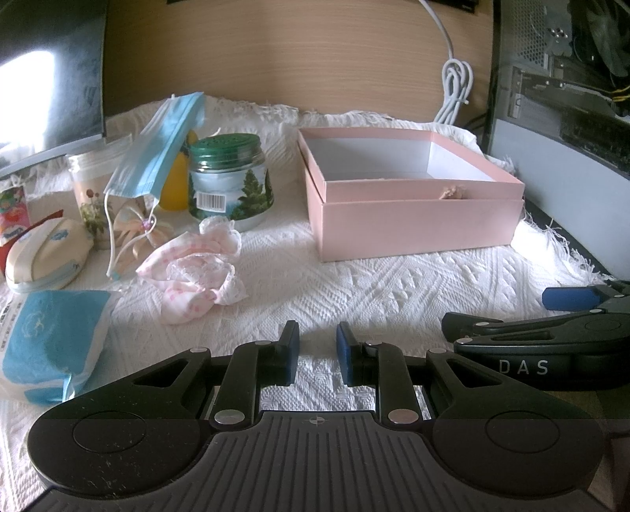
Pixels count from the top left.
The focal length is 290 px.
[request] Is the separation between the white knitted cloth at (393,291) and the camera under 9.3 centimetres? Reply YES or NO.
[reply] NO
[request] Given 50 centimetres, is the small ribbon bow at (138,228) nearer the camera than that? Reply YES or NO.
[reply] YES
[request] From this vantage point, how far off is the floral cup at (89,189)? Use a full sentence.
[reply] The depth of the floral cup at (89,189) is 20.9 centimetres.
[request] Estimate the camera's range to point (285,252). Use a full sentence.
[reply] The range from the camera to point (285,252) is 24.1 centimetres.
